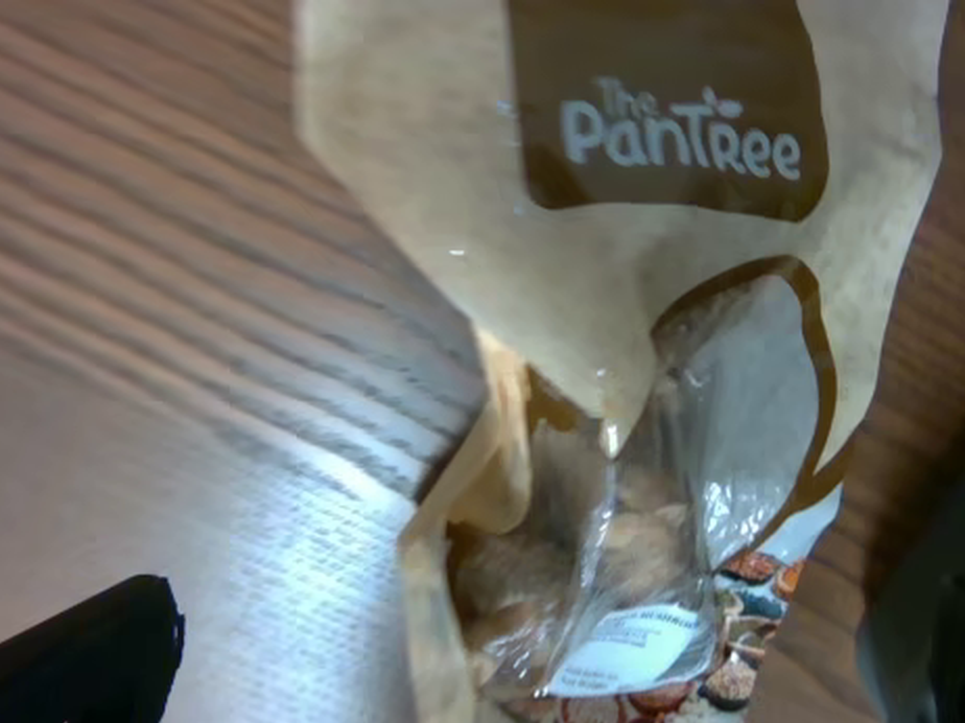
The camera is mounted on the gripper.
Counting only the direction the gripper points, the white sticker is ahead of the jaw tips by 6.3 centimeters.
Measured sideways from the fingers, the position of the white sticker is 4.1 centimeters right.
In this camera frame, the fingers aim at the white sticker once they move down.
